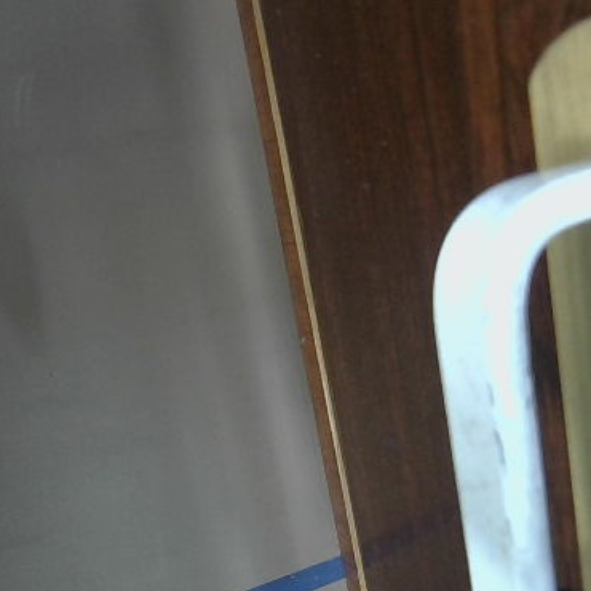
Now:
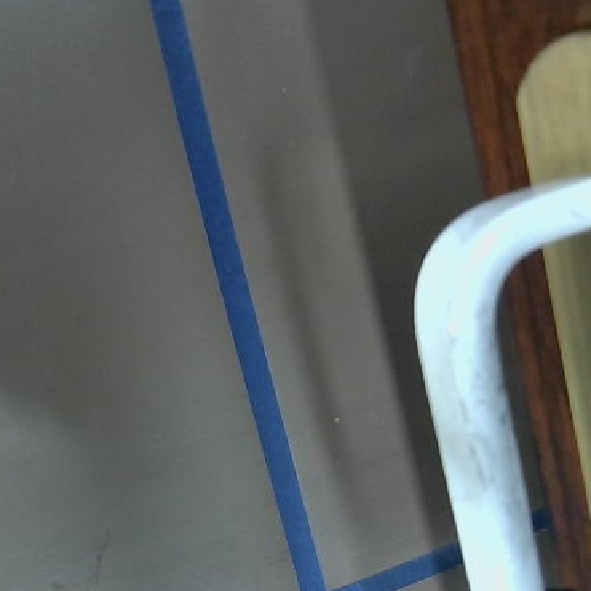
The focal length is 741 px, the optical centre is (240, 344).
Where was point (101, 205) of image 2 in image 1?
out of view
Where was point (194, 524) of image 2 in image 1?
out of view
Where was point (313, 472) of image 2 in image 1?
out of view
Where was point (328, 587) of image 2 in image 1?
out of view
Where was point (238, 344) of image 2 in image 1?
out of view
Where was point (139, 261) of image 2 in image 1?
out of view
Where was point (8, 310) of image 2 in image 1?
out of view
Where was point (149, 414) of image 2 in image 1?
out of view
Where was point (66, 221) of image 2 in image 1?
out of view
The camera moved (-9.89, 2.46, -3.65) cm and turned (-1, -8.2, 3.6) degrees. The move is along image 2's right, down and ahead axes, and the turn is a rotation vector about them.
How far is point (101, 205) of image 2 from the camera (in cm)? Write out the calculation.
Match in image 1: out of view, so can't triangulate
Depth: about 24.2 cm
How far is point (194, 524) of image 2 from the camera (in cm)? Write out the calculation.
Match in image 1: out of view, so can't triangulate
Depth: about 26.4 cm
